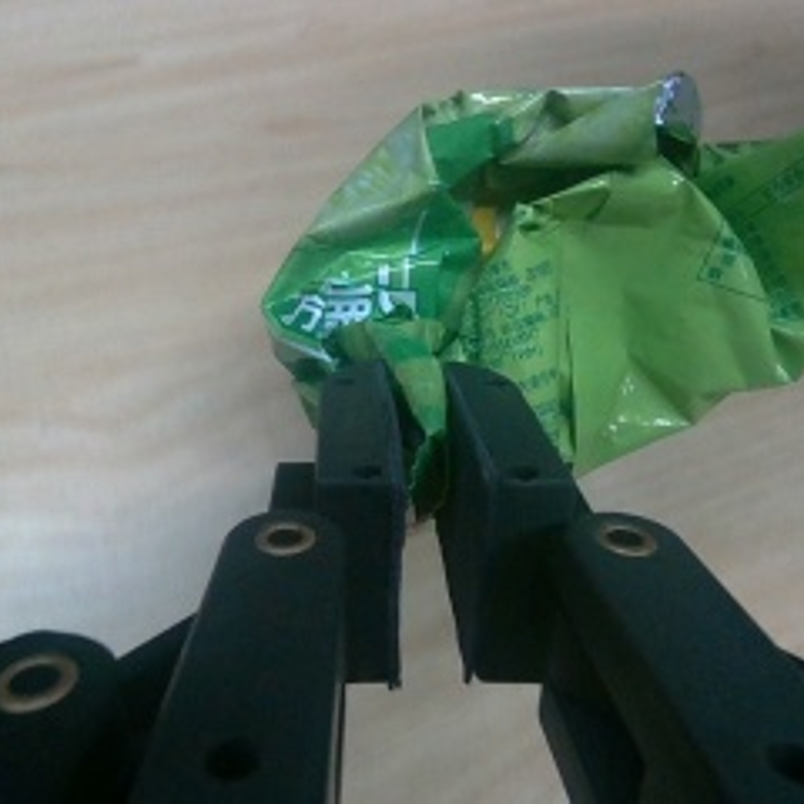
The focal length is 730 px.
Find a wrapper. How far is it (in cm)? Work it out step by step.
Pixel: (591, 252)
Opposite edges: (580, 89), (634, 446)
Span in pixels = √((634 − 580)² + (446 − 89)²) = 361 px
True span ≈ 6.2 cm
Depth = focal length × true span / span in pixels = 730 × 6.2 / 361 = 12.5 cm
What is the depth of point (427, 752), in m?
0.148
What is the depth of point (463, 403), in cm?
9.4
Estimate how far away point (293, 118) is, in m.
0.258
